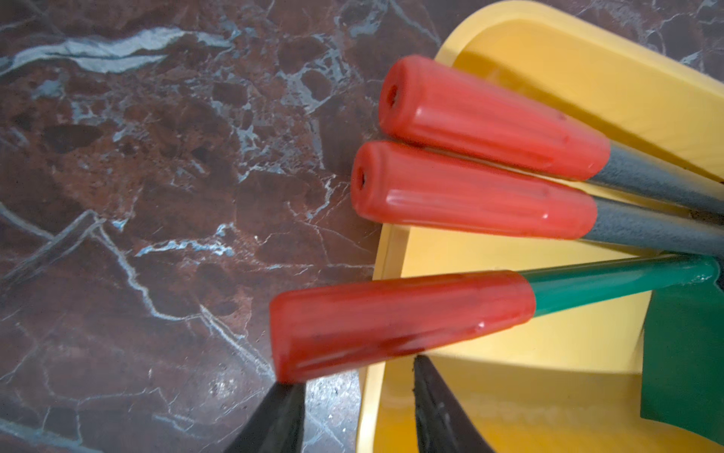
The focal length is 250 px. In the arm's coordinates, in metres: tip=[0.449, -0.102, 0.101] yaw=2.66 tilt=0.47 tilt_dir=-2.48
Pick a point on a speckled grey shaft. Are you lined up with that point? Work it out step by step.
Speckled grey shaft: at (637, 173)
Where the gripper would land: (335, 296)
Error right in the picture ≈ 0.147 m
Error up in the picture ≈ 0.073 m
Picture right, in the arm's axes = (cos(yaw), sin(yaw)) = (cos(2.66), sin(2.66)) = (-0.886, 0.463)
Picture up, in the arm's axes = (-sin(yaw), cos(yaw)) = (-0.463, -0.886)
Move = error right × picture right + error up × picture up = 0.147 × (-0.886, 0.463) + 0.073 × (-0.463, -0.886) = (-0.164, 0.003) m
New position = tip + move = (0.449, -0.102) + (-0.164, 0.003) = (0.285, -0.099) m
Distance to move = √((-0.164)² + 0.003²) = 0.164 m
Lined up (within 0.02 m)? 0.164 ≥ 0.02, so no
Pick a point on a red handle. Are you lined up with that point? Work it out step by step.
Red handle: at (443, 109)
Where the gripper would land: (335, 296)
Error right in the picture ≈ 0.024 m
Error up in the picture ≈ 0.086 m
Picture right, in the arm's axes = (cos(yaw), sin(yaw)) = (cos(2.66), sin(2.66)) = (-0.886, 0.463)
Picture up, in the arm's axes = (-sin(yaw), cos(yaw)) = (-0.463, -0.886)
Move = error right × picture right + error up × picture up = 0.024 × (-0.886, 0.463) + 0.086 × (-0.463, -0.886) = (-0.061, -0.065) m
New position = tip + move = (0.449, -0.102) + (-0.061, -0.065) = (0.388, -0.167) m
Distance to move = √((-0.061)² + (-0.065)²) = 0.089 m
Lined up (within 0.02 m)? 0.089 ≥ 0.02, so no
